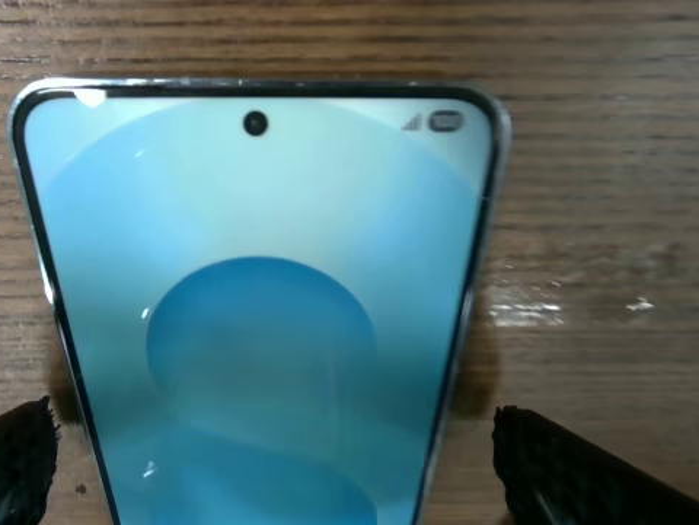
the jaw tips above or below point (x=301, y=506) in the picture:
Above
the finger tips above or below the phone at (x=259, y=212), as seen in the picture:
Below
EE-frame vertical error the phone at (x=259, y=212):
Up by 47 mm
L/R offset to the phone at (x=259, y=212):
Left by 3 mm
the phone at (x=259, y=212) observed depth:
74 mm
